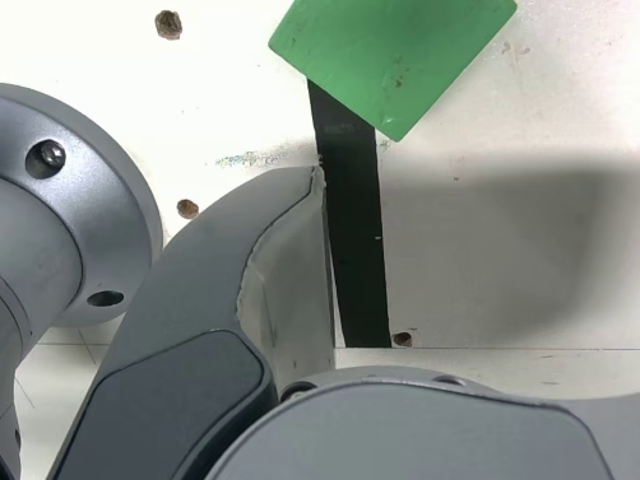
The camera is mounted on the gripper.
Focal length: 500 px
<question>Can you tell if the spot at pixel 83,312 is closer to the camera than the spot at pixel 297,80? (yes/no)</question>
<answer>No</answer>
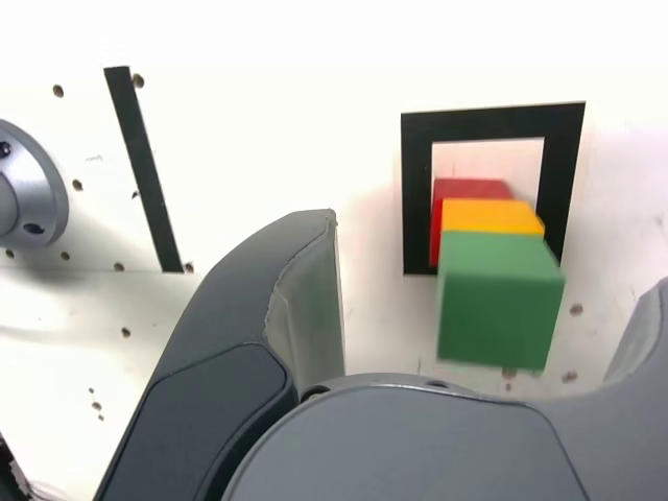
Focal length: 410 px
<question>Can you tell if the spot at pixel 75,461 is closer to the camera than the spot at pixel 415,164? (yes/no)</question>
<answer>No</answer>
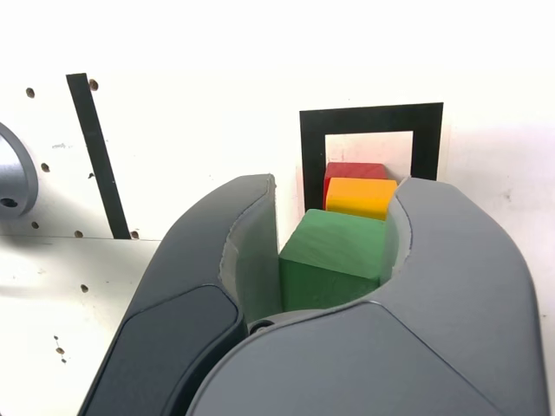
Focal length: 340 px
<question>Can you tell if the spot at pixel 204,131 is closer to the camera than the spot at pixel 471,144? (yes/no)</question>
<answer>No</answer>
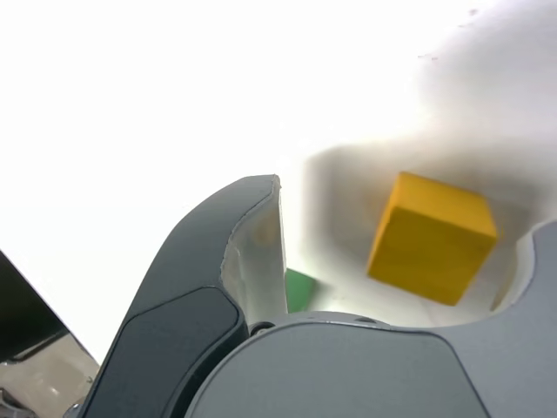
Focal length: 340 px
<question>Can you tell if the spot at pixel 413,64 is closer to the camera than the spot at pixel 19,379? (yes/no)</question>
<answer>Yes</answer>
